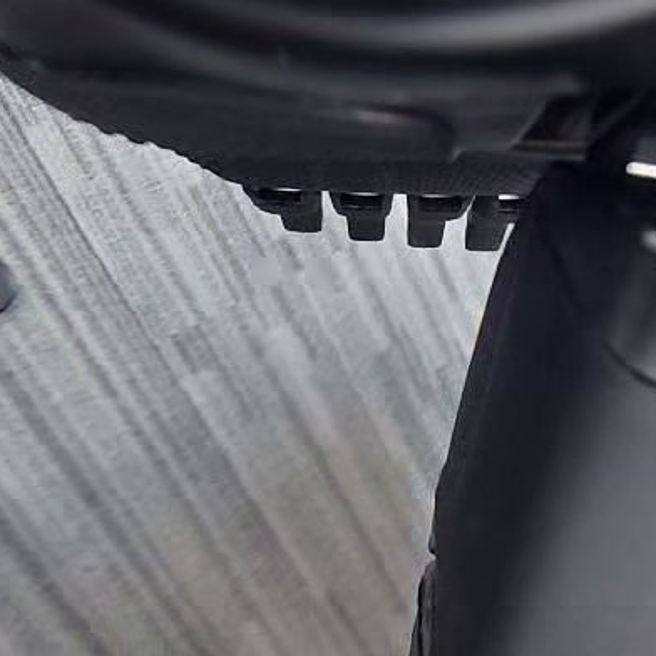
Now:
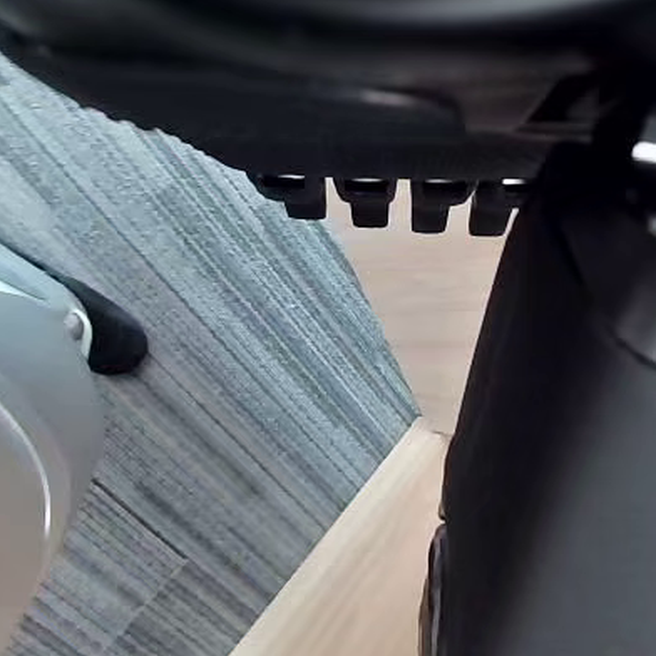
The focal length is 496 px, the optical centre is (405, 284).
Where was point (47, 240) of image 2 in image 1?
[303, 386]
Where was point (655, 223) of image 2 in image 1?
on the gripper
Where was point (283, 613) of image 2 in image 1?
out of view
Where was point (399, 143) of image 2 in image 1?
on the gripper
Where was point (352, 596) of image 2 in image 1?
out of view
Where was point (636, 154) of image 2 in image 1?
moved
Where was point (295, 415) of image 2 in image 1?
hidden
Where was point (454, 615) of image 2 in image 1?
on the gripper
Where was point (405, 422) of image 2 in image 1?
hidden
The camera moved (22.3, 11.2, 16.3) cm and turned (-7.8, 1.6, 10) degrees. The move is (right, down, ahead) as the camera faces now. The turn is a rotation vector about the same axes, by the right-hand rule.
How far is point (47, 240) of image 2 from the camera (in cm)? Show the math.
Match in image 1: (303, 386)
Lens distortion: small
With the camera's turn undone = (303, 386) rotated by (7.8, -1.6, -10) degrees = (304, 335)
Parallax in x = 304 - 47 = 257 px
Pixels from centre = 304 - 405 = -101 px
Depth = (focal length · move right - pixels from centre · move ahead) / parallax = (496 · 22.3 - (-101) · 16.3) / 257 = (11060.8 - (-1646.3)) / 257 = 12707.1 / 257 = 49.4 cm
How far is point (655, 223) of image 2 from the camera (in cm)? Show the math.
Match in image 1: it moves with the camera, so can't triangulate
Depth by eye ≈ 4.6 cm
